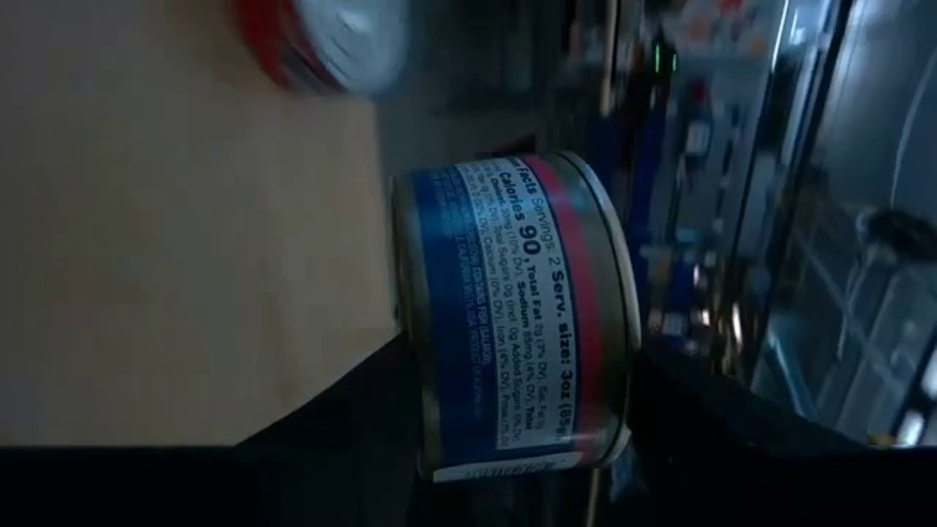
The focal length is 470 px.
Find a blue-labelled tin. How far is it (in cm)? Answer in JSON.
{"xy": [505, 314], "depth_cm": 8.6}
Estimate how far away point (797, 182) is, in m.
3.103
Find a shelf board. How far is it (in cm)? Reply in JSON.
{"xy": [148, 220], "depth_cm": 15.9}
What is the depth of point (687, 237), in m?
3.216
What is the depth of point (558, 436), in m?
0.093
